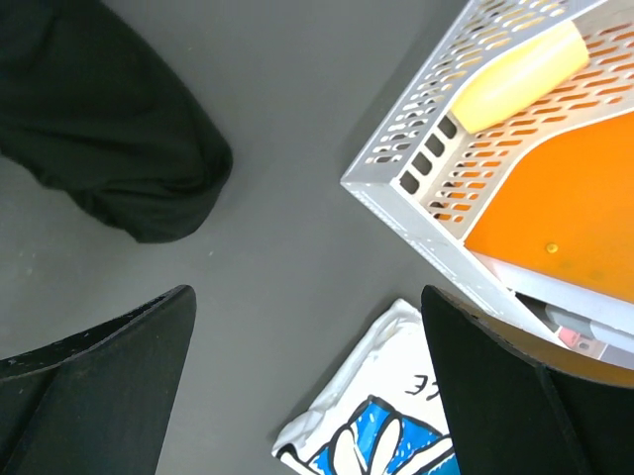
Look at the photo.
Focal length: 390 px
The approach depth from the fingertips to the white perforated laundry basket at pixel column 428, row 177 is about 219mm.
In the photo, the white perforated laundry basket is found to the right of the gripper.
